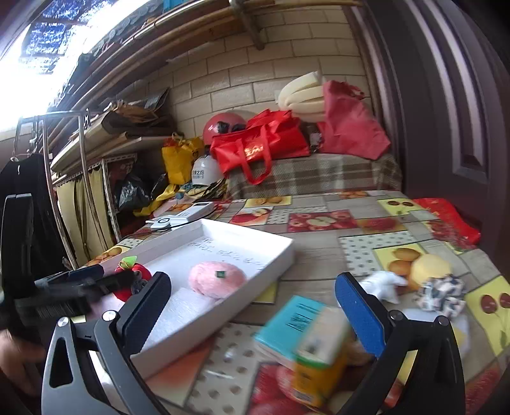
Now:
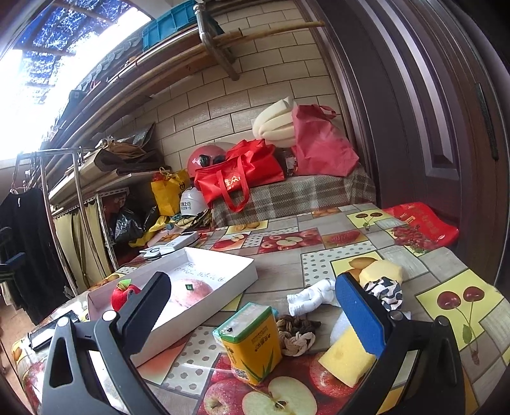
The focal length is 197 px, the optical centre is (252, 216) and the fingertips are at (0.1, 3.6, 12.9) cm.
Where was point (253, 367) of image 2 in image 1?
[325, 391]
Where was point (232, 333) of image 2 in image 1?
[317, 355]
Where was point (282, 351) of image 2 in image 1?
[348, 362]
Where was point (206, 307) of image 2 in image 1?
[238, 300]
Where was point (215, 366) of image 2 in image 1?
[256, 381]
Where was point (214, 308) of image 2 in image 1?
[246, 301]
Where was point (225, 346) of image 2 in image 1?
[287, 364]
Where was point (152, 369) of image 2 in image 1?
[168, 382]
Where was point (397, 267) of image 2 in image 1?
[447, 264]
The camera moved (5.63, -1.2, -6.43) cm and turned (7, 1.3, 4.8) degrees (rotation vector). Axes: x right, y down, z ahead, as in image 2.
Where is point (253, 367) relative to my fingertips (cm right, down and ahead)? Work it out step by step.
In image 1: (325, 391)
Lens distortion: too large to triangulate
Estimated depth: about 13.6 cm
Right of the camera: about 0.1 cm
Down from the camera: about 13.4 cm
Offset = (right, down, depth) - fingertips = (0.1, 13.4, 13.6) - (0.1, 3.6, 12.9) = (0.0, 9.8, 0.7) cm
Would the fingertips close on that exact spot? no
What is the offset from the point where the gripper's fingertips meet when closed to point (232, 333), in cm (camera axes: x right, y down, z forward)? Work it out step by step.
In image 1: (317, 355)
Lens distortion: too large to triangulate
Estimated depth: about 13.9 cm
Right of the camera: about -1.6 cm
Down from the camera: about 9.4 cm
Offset = (right, down, depth) - fingertips = (-1.6, 9.4, 13.9) - (0.1, 3.6, 12.9) = (-1.7, 5.8, 1.0) cm
Would the fingertips close on that exact spot? no
